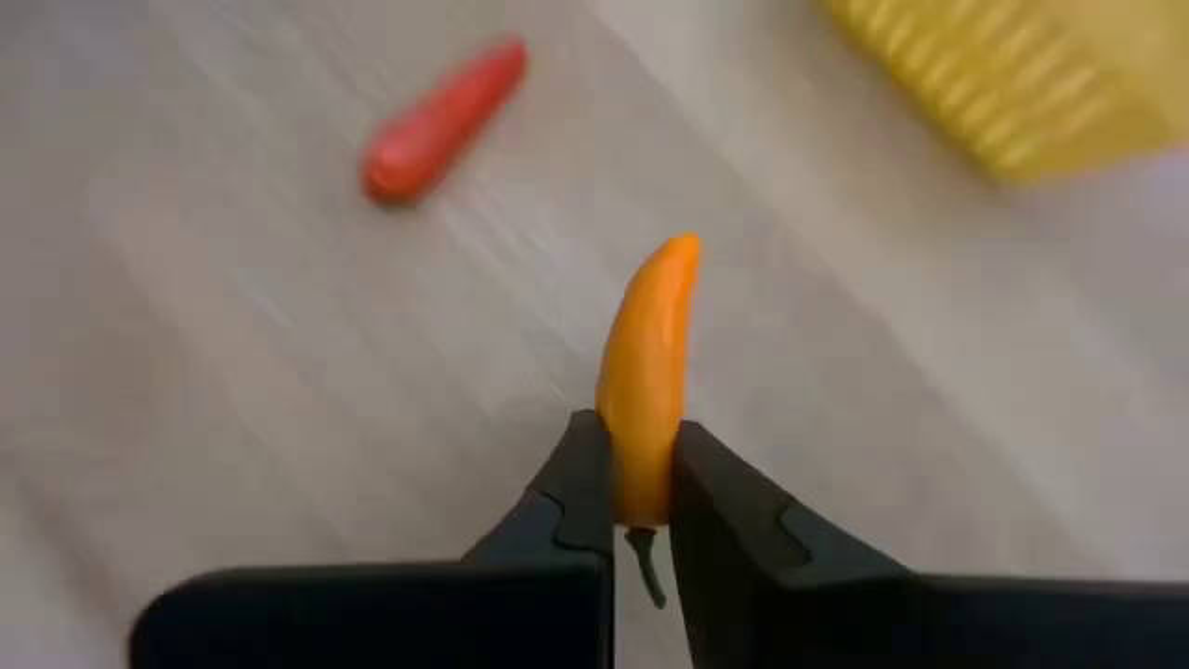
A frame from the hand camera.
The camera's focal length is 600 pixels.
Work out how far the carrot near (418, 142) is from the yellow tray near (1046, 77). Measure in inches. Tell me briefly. The estimated distance from the yellow tray near (1046, 77) to the carrot near (418, 142) is 5.5 inches.
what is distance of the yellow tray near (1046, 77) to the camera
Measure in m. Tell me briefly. The yellow tray near (1046, 77) is at a depth of 0.124 meters.
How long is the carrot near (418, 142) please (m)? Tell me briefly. The true length of the carrot near (418, 142), not its pixel size, is 0.057 meters.
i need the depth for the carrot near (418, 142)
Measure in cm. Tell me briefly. Measured from the camera, the carrot near (418, 142) is 14.7 centimeters away.
